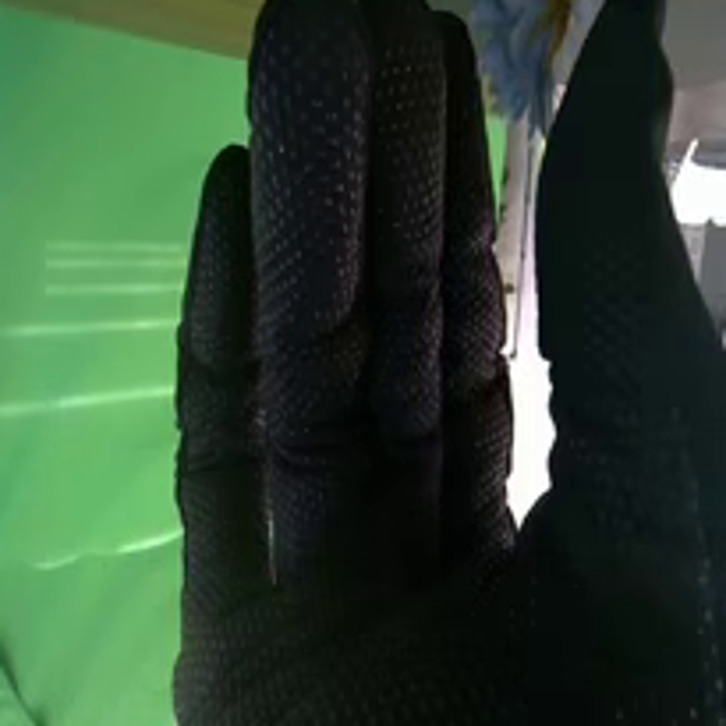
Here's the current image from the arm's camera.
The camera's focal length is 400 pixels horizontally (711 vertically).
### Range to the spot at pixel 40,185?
90.8 cm

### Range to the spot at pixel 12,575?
99.7 cm

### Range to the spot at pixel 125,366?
105.5 cm

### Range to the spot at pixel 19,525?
98.7 cm

